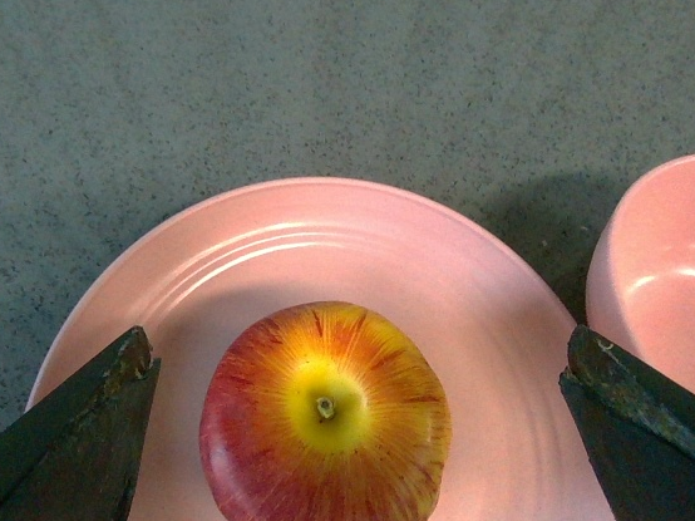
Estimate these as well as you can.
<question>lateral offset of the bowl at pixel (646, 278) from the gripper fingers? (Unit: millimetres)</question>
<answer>143 right</answer>
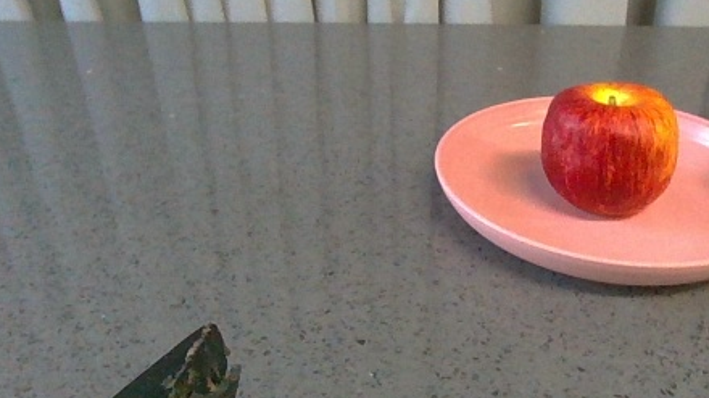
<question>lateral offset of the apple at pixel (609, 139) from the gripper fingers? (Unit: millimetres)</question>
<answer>81 right</answer>
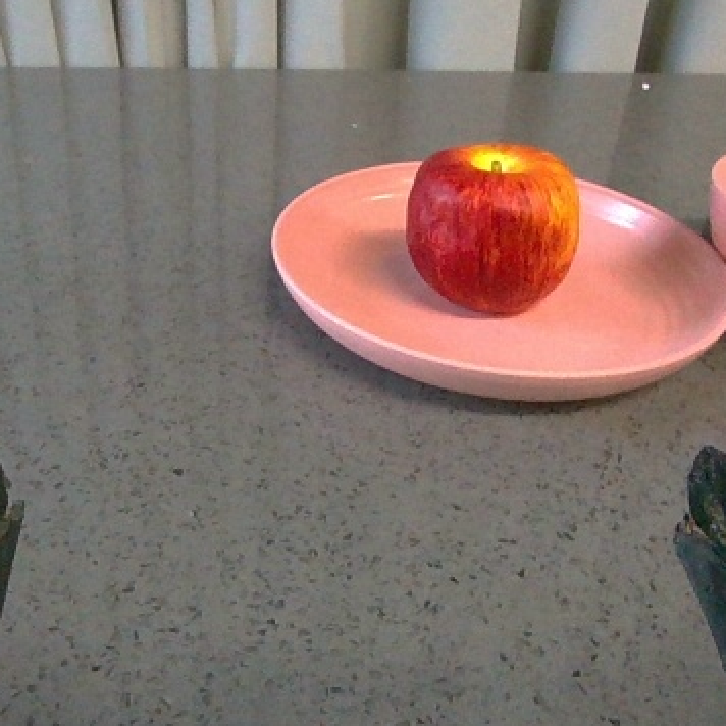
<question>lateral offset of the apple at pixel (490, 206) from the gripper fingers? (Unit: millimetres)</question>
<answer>80 right</answer>
